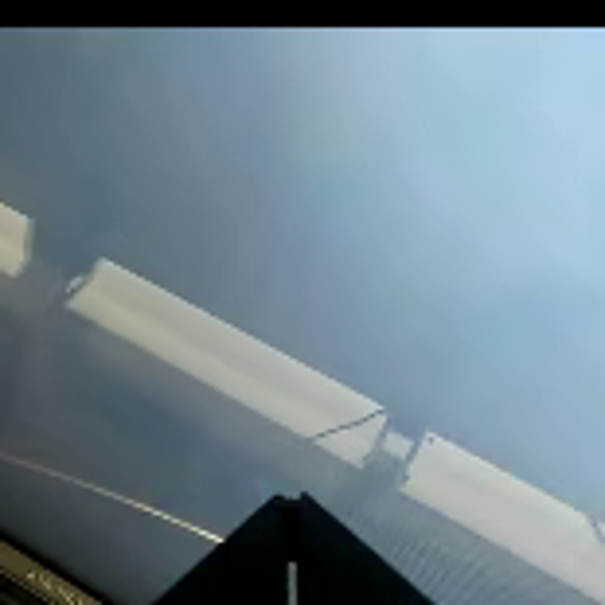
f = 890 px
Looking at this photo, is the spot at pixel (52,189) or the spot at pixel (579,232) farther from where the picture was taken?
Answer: the spot at pixel (52,189)
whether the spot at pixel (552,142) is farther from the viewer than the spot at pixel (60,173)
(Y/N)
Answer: N
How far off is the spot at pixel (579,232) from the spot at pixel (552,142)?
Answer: 2.2 centimetres
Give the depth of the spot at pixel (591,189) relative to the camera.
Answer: 21.8 centimetres
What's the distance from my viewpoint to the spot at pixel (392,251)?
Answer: 23.6 centimetres
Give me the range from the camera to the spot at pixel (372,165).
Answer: 23.4 centimetres
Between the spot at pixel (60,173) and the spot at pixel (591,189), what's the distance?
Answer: 14.7 centimetres
